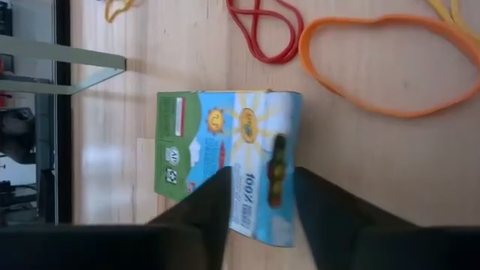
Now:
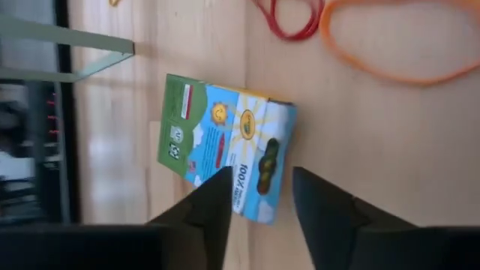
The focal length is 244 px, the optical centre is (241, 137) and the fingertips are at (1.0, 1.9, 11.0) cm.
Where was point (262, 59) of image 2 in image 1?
[243, 81]
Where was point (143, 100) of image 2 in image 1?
[133, 115]
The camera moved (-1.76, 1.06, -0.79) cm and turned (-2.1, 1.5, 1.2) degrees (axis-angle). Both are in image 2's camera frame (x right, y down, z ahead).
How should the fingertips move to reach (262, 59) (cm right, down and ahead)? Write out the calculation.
Match in image 1: (243, 81)
Lens distortion: small
Corrected for the turn = (243, 81) rotated by (2.1, -1.5, -1.2) degrees = (235, 72)
Shift in x = 235 − 262 = -27 px
Pixels from centre = 235 − 241 = -6 px
Depth = (focal length × move right − pixels from centre × move ahead) / shift = (244 × (-1.76) − (-6) × (-0.79)) / (-27) = (-429.44 − 4.74) / (-27) = -434.18 / (-27) = 16.1 cm
Right of the camera = (x − centre x) × depth / focal length = (262 − 241) × 16.1 / 244 = 1.4 cm
Down from the camera = (y − centre y) × depth / focal length = (59 − 137) × 16.1 / 244 = -5.1 cm
From the fingertips = (right, down, depth) − fingertips = (1.4, -5.1, 16.1) − (1.0, 1.9, 11.0) = (0.4, -7.0, 5.1) cm
If I closed now, would that point be between the fingertips? no
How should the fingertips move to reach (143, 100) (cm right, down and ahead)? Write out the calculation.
Match in image 1: (133, 115)
Lens distortion: small
Corrected for the turn = (133, 115) rotated by (2.1, -1.5, -1.2) degrees = (124, 108)
Shift in x = 124 − 143 = -19 px
Pixels from centre = 124 − 241 = -117 px
Depth = (focal length × move right − pixels from centre × move ahead) / shift = (244 × (-1.76) − (-117) × (-0.79)) / (-19) = (-429.44 − 92.43) / (-19) = -521.87 / (-19) = 27.5 cm
Right of the camera = (x − centre x) × depth / focal length = (143 − 241) × 27.5 / 244 = -11.0 cm
Down from the camera = (y − centre y) × depth / focal length = (100 − 137) × 27.5 / 244 = -4.2 cm
From the fingertips = (right, down, depth) − fingertips = (-11.0, -4.2, 27.5) − (1.0, 1.9, 11.0) = (-12.0, -6.1, 16.5) cm
If I closed now, would that point be between the fingertips? no
